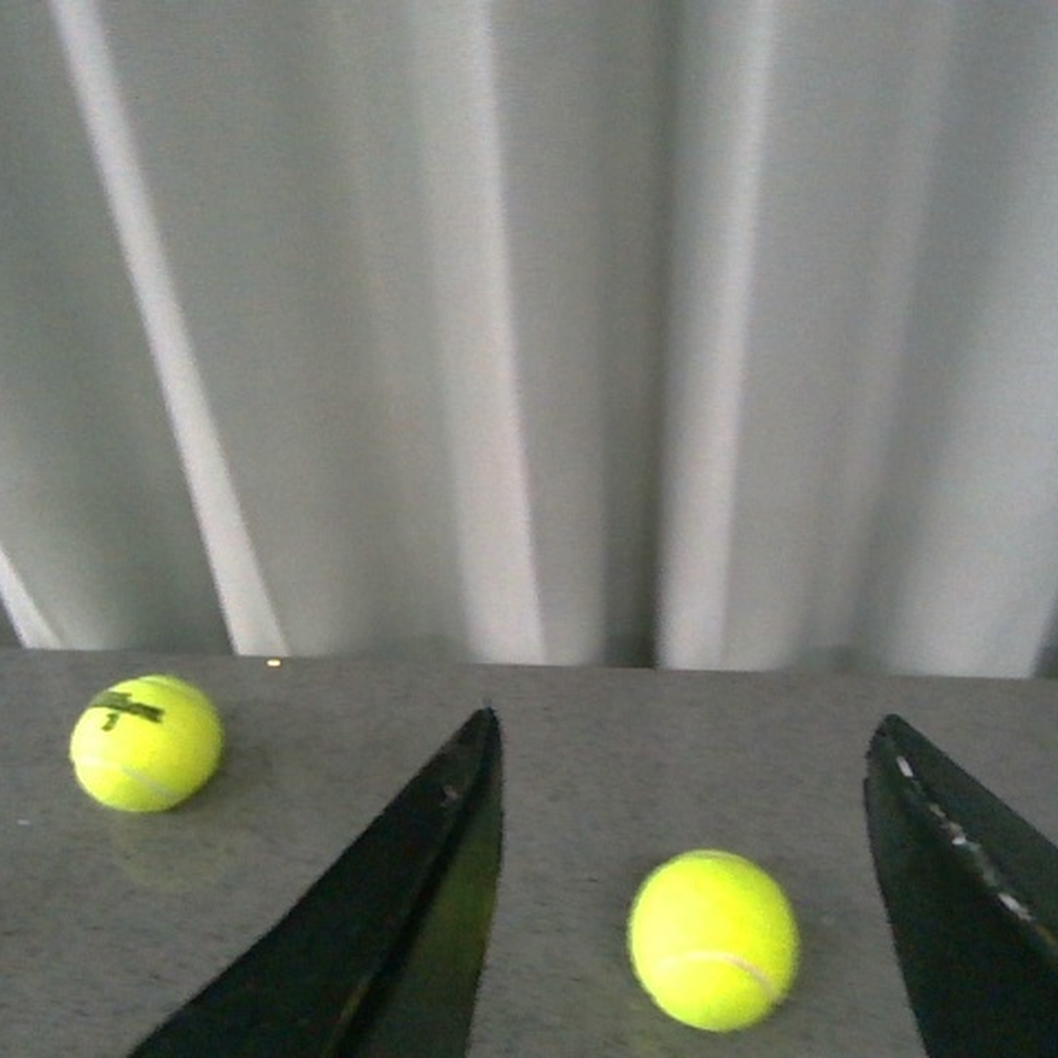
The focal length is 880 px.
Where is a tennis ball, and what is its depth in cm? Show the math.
Pixel: (144, 748)
Edge pixels: (125, 681), (168, 808)
Span in pixels = √((168 - 125)² + (808 - 681)²) = 134 px
Real span ≈ 6.9 cm
Depth = focal length · real span / span in pixels = 880 · 6.9 / 134 = 45.3 cm
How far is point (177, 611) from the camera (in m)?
0.600
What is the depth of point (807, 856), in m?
0.437
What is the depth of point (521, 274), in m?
0.415
